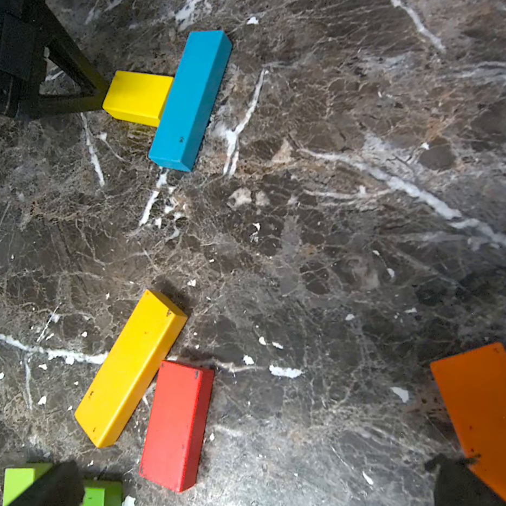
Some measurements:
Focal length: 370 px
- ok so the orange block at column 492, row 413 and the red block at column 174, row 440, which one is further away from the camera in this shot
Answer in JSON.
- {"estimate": "red block"}
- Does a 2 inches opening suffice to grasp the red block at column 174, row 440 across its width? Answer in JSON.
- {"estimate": true}
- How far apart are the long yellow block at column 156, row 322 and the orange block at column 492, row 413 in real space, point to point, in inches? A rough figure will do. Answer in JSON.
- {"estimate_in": 7}
